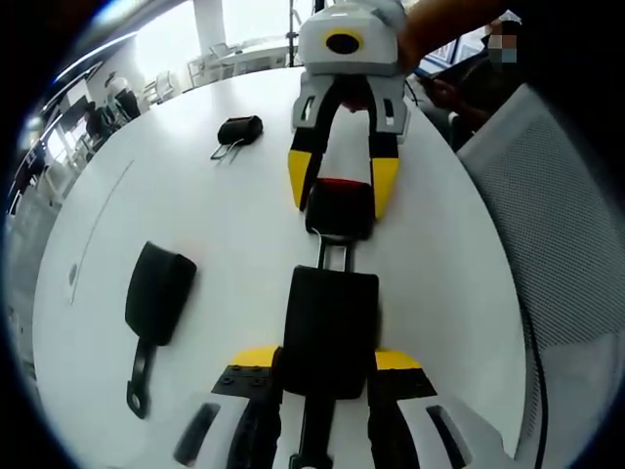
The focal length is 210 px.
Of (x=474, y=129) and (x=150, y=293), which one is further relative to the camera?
(x=474, y=129)

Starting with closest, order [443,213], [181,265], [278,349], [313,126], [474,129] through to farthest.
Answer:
[278,349]
[181,265]
[313,126]
[443,213]
[474,129]

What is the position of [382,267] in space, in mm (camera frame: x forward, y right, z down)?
(147, 43, 12)

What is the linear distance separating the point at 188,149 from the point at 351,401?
34.2 centimetres

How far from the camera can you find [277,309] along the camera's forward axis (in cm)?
13.2

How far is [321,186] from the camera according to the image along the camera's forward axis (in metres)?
0.153

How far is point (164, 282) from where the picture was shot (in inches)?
4.39

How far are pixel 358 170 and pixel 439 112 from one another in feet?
2.451

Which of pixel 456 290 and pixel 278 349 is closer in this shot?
pixel 278 349

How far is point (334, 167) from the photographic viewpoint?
7.71 inches

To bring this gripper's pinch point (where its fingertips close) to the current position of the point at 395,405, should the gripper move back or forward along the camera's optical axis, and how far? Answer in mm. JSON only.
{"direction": "back", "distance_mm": 59}

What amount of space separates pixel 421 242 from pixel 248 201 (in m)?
0.154

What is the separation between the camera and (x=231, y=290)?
137 millimetres

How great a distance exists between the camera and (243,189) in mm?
183

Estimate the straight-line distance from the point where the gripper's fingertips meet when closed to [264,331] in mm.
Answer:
44

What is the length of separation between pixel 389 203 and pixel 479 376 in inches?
6.66

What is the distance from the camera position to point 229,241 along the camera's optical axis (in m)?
0.156

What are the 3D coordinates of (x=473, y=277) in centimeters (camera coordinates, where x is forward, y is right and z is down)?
(14.3, 12.8, 2.2)

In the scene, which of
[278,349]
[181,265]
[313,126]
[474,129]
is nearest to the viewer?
[278,349]

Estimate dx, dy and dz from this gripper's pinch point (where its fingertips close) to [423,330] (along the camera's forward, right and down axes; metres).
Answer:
(0.009, 0.066, -0.003)

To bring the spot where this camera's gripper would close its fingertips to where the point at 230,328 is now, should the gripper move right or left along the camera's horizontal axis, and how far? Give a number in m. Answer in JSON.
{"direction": "left", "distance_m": 0.066}

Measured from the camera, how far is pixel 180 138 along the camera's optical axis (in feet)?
0.822

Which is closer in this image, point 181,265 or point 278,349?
point 278,349

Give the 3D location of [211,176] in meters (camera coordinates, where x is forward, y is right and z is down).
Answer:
(0.195, -0.123, -0.083)

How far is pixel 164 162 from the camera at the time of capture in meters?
0.218

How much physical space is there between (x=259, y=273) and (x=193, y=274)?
0.055m

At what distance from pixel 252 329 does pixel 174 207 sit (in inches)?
6.17
